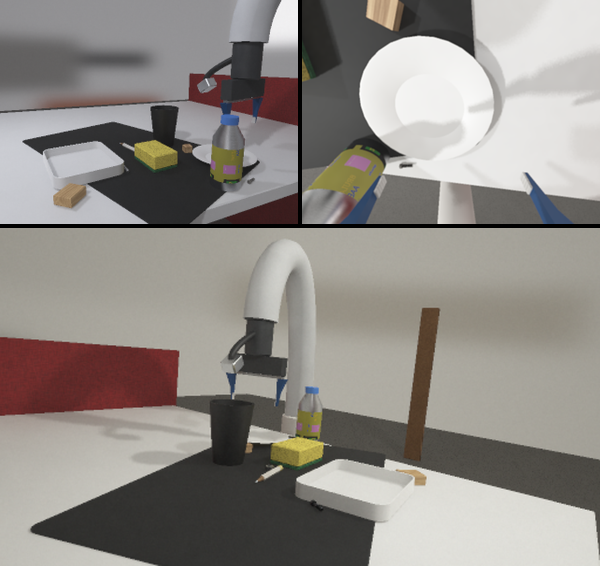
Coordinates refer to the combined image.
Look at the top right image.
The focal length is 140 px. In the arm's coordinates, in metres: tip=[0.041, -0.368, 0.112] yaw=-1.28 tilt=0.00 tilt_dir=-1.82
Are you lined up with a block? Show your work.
Block: at (384, 9)
Going straight down, the gripper lands at: (452, 127)
Gap right in the image: about -0.049 m
Gap up in the image: about 0.111 m
Image right, in the arm's axes = (cos(yaw), sin(yaw)) = (cos(-1.28), sin(-1.28)) = (0.287, -0.958)
Image up, in the arm's axes = (-sin(yaw), cos(yaw)) = (0.958, 0.287)
Move = gap right * image right + gap up * image up = -0.049 * (0.287, -0.958) + 0.111 * (0.958, 0.287) = (0.092, 0.079) m
Target = tip + move = (0.041, -0.368) + (0.092, 0.079) = (0.133, -0.289) m
Distance to move = sqrt(0.092^2 + 0.079^2) = 0.121 m
Lined up (within 0.02 m)? 0.121 >= 0.02, so no
